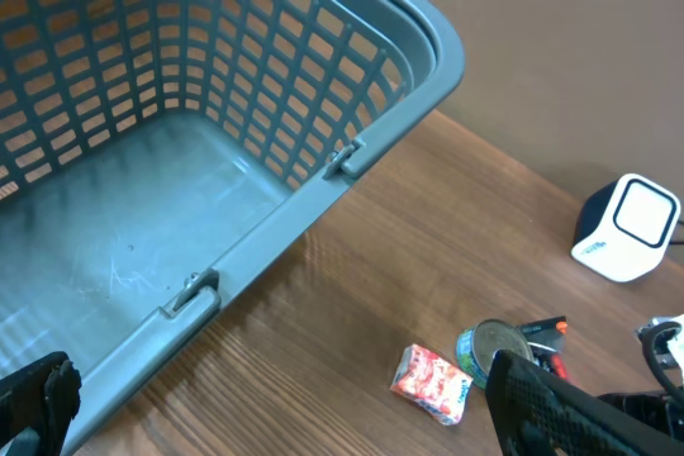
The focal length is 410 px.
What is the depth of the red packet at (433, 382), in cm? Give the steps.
Real size ≈ 5.3 cm
Endpoints: (420, 405), (447, 362)
Size in the image = √((447 - 420)² + (405 - 362)²) = 51 px
Depth = focal length × real size / size in the image = 410 × 5.3 / 51 = 42.6 cm
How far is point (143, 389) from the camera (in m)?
0.387
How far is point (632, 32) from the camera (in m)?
0.489
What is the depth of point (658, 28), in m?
0.475
